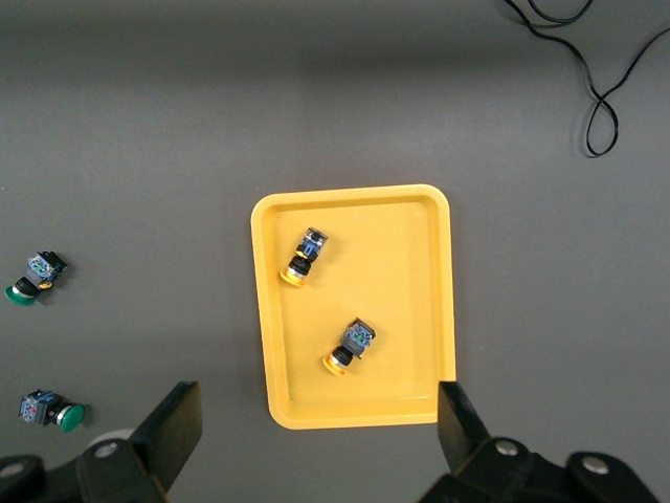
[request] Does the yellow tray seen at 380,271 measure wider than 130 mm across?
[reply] Yes
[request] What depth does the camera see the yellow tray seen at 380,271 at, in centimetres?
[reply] 58
